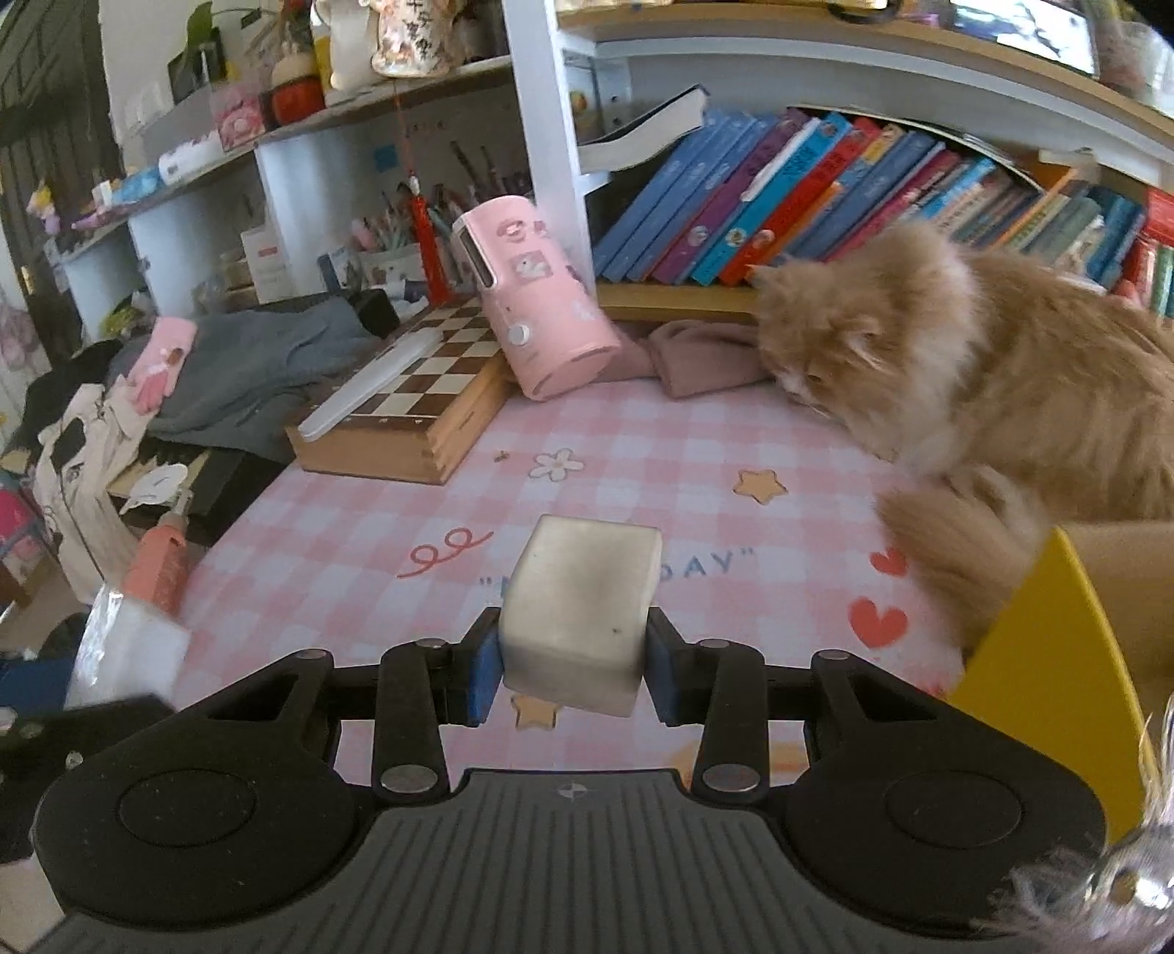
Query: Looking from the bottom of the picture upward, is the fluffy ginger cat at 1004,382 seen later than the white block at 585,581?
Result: Yes
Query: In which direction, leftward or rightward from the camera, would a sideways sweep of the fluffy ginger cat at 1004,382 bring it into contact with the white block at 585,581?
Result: Leftward
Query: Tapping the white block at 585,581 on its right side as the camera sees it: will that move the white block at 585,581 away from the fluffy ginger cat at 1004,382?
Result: Yes
